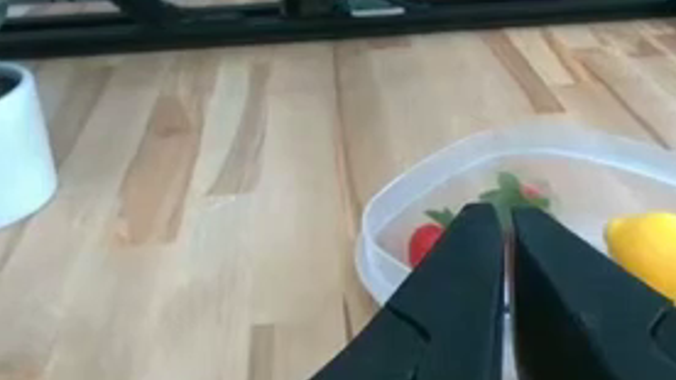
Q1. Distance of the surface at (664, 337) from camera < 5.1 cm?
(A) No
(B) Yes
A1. A

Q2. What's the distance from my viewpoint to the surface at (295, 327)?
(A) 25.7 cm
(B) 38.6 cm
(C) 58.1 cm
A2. B

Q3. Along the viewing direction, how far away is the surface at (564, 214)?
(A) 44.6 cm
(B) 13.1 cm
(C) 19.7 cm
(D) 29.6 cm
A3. A

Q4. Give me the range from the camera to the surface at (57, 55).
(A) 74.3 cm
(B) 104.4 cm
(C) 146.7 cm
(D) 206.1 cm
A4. A

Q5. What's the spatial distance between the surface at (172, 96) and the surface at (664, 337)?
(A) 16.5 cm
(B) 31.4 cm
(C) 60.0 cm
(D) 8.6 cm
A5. C

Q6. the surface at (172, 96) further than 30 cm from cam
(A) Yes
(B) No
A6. A

